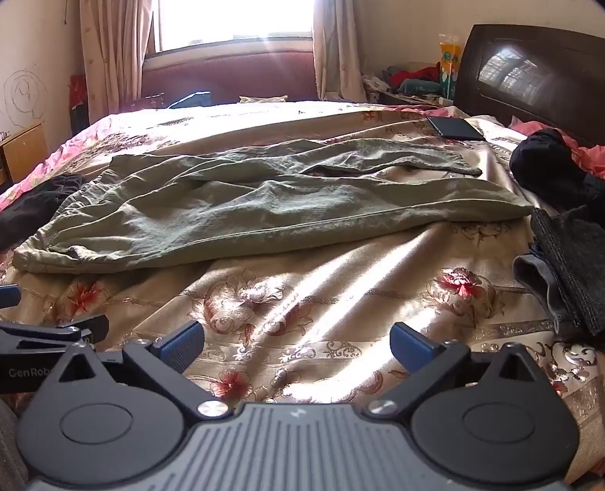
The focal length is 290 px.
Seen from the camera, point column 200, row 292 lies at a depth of 245 mm.
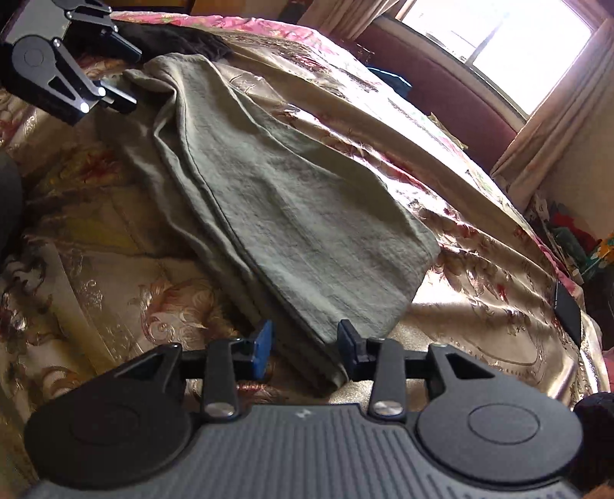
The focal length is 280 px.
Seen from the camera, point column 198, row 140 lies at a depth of 210 mm.
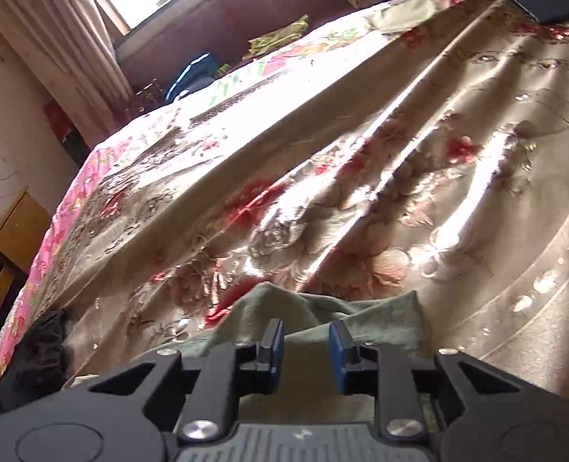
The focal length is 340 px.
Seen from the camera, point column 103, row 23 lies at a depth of 1725 mm.
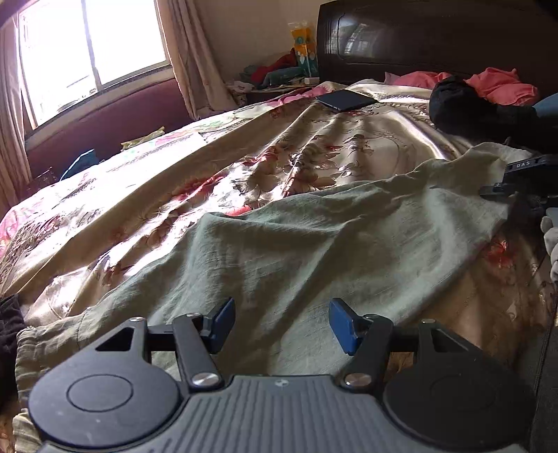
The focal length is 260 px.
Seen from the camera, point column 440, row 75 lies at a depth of 560 mm.
